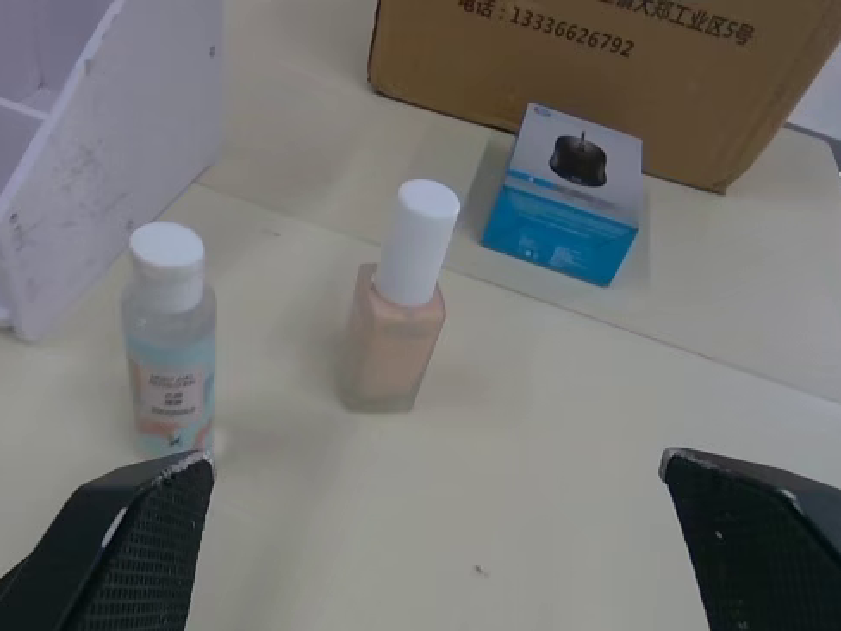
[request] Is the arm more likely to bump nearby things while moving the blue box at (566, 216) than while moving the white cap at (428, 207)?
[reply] yes
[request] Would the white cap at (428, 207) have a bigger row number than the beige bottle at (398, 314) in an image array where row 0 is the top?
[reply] no
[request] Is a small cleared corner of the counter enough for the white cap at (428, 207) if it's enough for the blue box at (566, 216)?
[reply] yes
